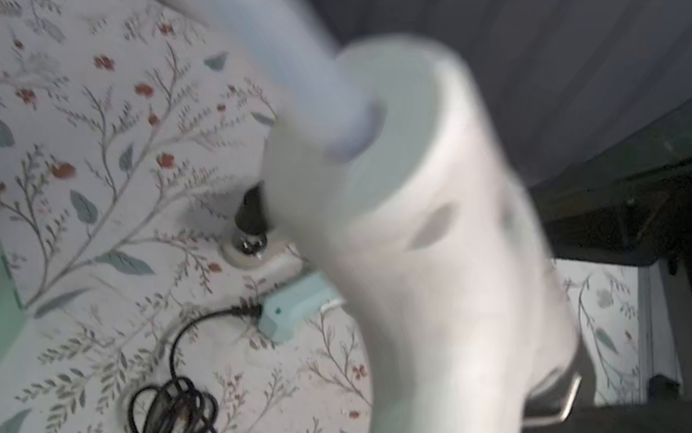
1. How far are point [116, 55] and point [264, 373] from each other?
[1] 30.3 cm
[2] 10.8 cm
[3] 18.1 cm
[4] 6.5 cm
1
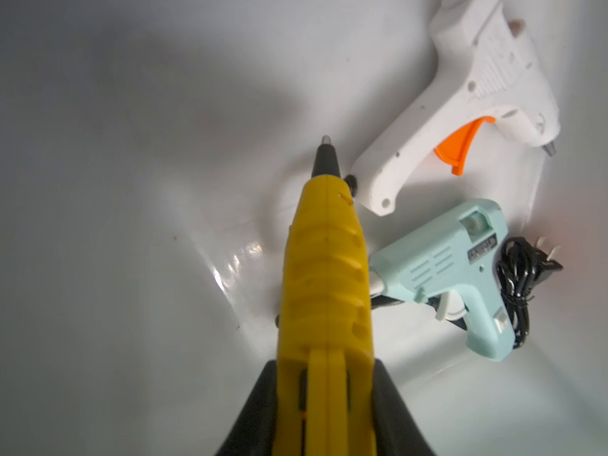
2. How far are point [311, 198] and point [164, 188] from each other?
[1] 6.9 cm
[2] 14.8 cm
1
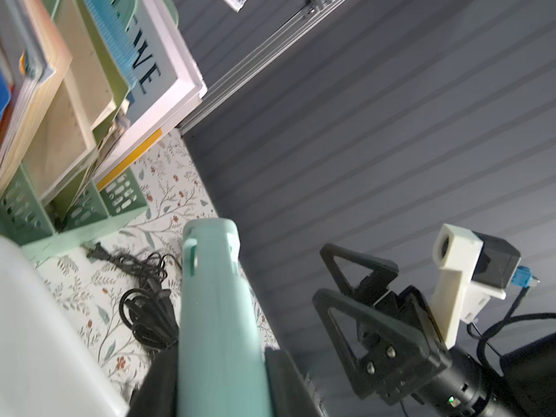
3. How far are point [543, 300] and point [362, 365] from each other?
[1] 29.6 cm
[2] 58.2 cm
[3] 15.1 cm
2
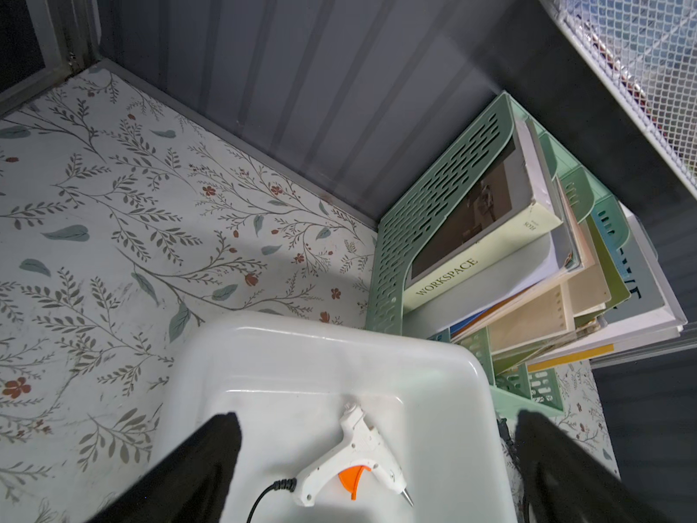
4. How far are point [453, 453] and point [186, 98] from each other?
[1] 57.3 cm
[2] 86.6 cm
1
